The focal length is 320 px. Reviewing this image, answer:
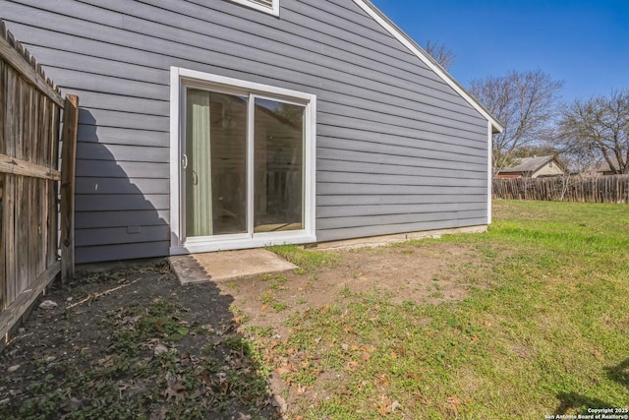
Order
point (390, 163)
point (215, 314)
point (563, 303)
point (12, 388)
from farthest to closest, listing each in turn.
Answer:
1. point (390, 163)
2. point (563, 303)
3. point (215, 314)
4. point (12, 388)

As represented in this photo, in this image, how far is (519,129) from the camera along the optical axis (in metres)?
26.8

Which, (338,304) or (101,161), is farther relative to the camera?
(101,161)

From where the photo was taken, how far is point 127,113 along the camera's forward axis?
123 inches

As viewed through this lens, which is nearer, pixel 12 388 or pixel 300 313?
pixel 12 388

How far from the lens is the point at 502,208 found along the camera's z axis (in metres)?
12.3

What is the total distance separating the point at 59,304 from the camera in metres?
2.31

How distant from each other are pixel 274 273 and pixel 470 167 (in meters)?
5.28

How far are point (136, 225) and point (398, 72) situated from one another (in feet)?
15.0

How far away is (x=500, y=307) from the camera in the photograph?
2.60 m

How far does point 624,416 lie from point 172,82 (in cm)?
420

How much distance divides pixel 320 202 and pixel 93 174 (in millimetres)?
2655

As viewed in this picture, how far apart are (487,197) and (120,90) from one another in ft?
22.7

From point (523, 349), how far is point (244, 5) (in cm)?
432

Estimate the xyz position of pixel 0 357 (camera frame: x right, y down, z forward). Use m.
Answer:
(-1.62, 0.76, 1.64)

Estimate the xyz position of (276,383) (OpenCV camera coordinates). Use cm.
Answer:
(-19, 88, 162)

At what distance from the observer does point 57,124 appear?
266cm

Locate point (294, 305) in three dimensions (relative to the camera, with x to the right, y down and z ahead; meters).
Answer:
(-0.16, 0.74, 2.47)

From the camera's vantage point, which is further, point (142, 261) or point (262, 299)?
point (142, 261)

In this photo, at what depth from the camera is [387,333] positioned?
2105 mm

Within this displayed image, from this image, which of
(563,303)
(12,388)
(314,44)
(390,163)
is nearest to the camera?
(12,388)

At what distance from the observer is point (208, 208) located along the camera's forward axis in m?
3.65

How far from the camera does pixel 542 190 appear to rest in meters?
16.6
